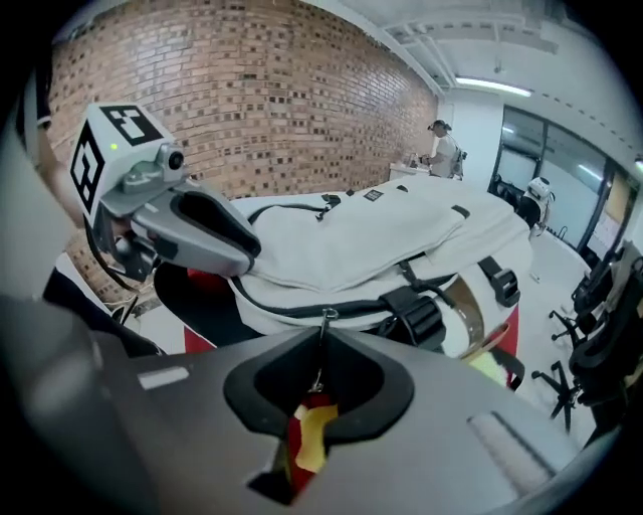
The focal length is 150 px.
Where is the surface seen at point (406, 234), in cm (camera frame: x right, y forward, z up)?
(9.5, 16.5, 2.1)

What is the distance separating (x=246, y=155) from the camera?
3.030 feet

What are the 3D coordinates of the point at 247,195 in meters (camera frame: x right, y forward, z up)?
(-0.624, 1.089, 0.459)

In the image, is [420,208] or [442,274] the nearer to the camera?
[442,274]

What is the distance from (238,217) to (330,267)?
11.4 centimetres

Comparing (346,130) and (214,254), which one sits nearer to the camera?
(214,254)

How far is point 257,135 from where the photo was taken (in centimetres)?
88.8

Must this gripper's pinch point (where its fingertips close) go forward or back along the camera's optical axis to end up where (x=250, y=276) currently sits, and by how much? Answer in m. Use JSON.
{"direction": "forward", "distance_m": 0.029}

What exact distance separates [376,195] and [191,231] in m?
0.31

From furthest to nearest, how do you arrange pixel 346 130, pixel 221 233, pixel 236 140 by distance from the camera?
pixel 346 130, pixel 236 140, pixel 221 233

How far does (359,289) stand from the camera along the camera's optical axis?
13.9 cm

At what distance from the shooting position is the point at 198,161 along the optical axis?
742 millimetres

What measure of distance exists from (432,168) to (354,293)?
234.1 centimetres

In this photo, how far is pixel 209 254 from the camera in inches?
3.84

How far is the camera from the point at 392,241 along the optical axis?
0.17m

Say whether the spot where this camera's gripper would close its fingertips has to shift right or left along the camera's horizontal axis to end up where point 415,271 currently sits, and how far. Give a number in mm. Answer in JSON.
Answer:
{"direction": "right", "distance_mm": 92}

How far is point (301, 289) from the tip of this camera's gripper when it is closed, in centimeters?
4.2

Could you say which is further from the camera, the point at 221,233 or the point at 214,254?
the point at 221,233

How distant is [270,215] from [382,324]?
0.859 feet

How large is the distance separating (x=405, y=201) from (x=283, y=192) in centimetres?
123.6

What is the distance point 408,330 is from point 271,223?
252 mm

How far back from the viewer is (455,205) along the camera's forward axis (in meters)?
0.18

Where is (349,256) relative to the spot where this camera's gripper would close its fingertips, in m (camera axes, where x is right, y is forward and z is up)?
(0.035, 0.068, 0.048)

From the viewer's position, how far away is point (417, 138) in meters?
2.00

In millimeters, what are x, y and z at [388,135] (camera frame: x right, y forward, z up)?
(830, 1616, 1557)

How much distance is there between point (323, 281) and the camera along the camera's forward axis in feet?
0.51

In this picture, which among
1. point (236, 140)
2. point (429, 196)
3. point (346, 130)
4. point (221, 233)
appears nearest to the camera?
point (221, 233)
